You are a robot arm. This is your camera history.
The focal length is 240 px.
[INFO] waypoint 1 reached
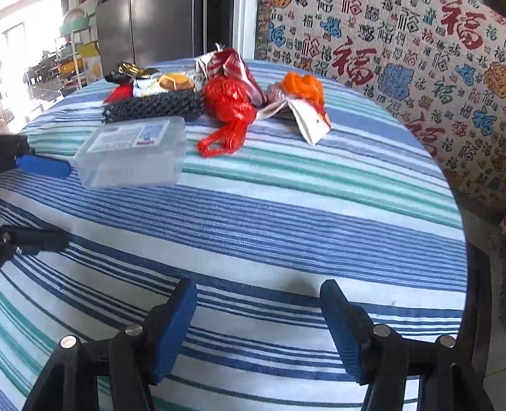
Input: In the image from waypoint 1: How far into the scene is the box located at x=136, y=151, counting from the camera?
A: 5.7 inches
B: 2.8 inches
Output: A: 5.7 inches
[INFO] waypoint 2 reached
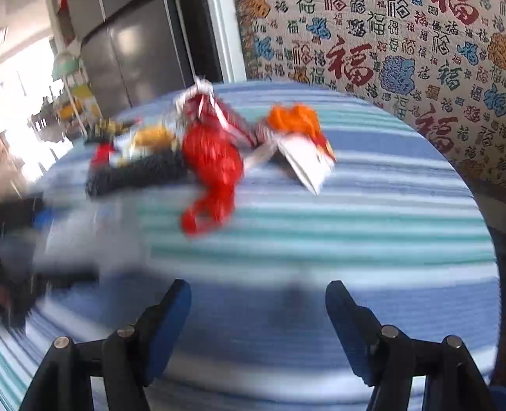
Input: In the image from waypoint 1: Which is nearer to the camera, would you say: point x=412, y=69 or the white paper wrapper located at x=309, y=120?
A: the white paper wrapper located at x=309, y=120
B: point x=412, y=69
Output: A: the white paper wrapper located at x=309, y=120
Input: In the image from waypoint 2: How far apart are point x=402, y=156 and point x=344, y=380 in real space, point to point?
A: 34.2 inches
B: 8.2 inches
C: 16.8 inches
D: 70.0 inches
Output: B: 8.2 inches
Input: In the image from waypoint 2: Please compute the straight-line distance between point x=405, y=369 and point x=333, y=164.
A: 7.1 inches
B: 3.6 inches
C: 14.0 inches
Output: A: 7.1 inches
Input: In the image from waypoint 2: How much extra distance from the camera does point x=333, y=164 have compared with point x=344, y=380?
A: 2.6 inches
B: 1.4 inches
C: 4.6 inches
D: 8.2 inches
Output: C: 4.6 inches
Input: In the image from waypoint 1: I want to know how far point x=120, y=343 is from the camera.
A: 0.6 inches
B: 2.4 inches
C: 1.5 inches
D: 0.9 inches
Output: B: 2.4 inches
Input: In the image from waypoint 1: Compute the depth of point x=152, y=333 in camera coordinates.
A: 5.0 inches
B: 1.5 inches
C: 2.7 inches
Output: C: 2.7 inches
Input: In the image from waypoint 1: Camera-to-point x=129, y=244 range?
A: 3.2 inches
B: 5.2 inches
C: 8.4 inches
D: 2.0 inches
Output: B: 5.2 inches
